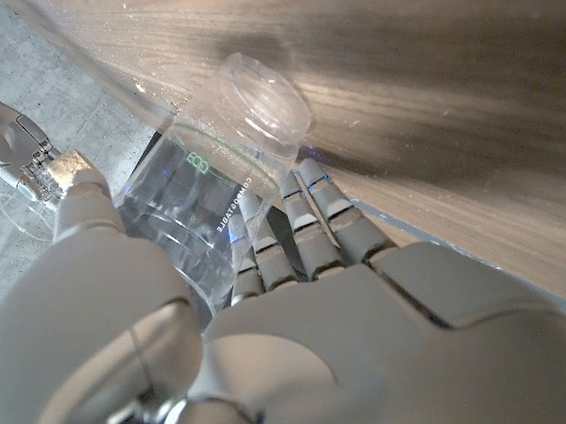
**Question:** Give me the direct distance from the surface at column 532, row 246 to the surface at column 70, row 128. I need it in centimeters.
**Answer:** approximately 102.9 cm

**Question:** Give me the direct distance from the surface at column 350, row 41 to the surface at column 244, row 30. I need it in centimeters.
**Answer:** approximately 5.4 cm

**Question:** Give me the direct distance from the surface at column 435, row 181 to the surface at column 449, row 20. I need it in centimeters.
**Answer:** approximately 7.8 cm

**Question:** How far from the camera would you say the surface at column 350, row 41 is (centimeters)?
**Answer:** approximately 9.5 cm

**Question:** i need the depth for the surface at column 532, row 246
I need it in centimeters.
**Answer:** approximately 13.9 cm

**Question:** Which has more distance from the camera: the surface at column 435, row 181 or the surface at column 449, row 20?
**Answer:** the surface at column 435, row 181

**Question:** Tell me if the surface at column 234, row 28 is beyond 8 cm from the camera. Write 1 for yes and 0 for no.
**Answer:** 1

